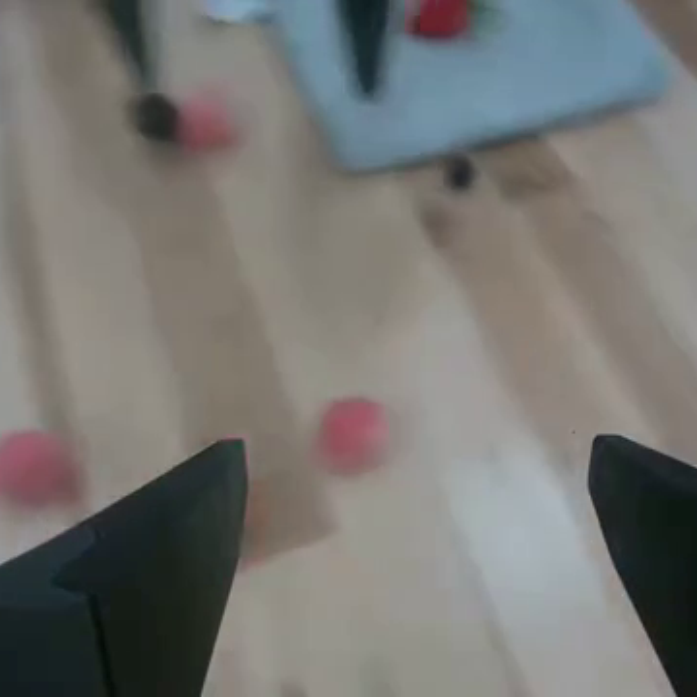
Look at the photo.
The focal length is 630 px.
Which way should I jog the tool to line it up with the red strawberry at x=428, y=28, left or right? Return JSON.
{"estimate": "right"}
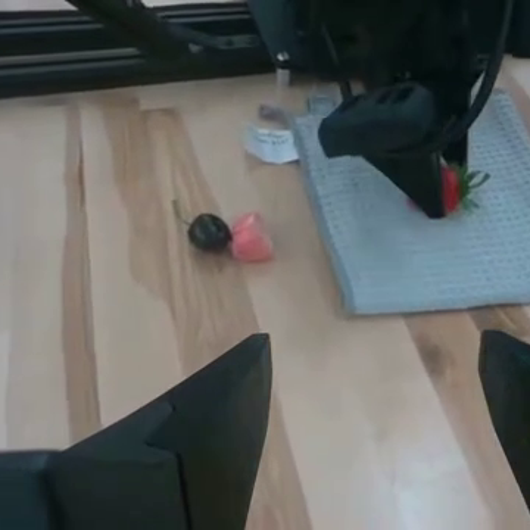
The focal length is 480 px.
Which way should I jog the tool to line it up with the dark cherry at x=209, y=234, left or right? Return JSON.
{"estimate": "left"}
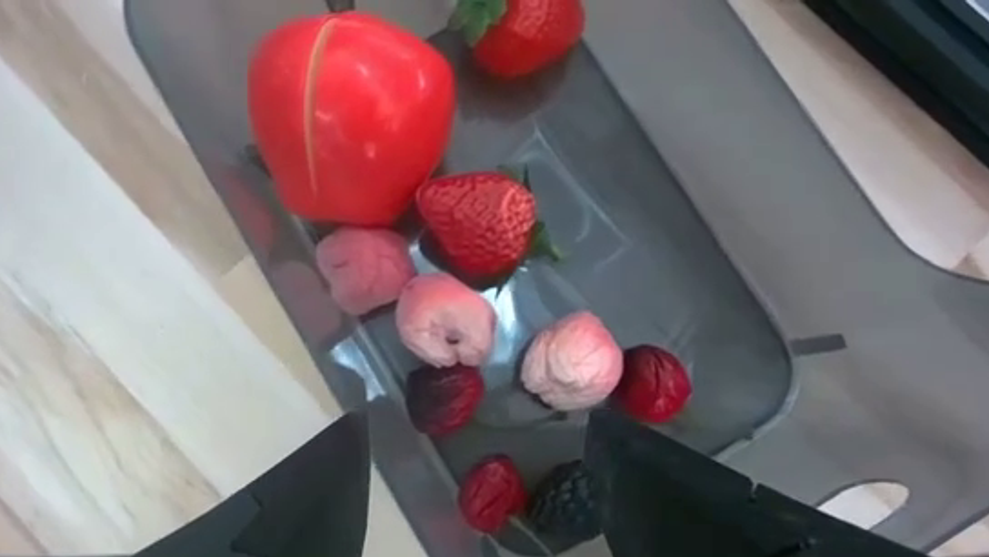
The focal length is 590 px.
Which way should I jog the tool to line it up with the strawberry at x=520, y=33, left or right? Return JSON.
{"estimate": "right"}
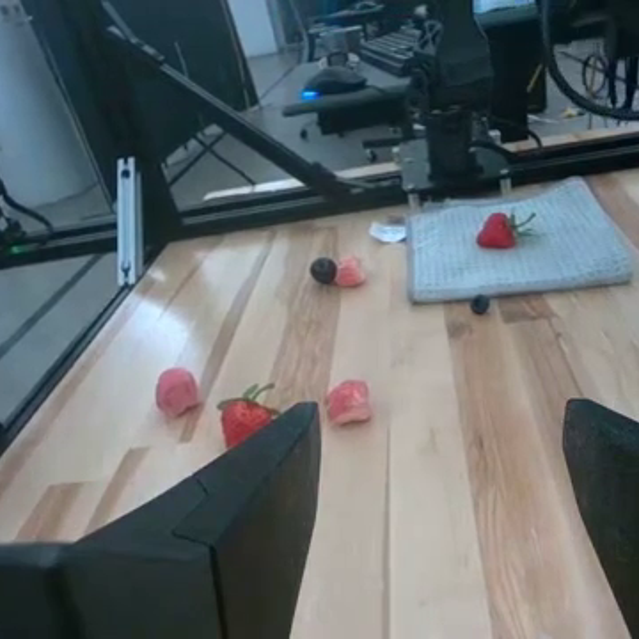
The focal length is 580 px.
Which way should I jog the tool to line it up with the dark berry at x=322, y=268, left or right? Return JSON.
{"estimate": "left"}
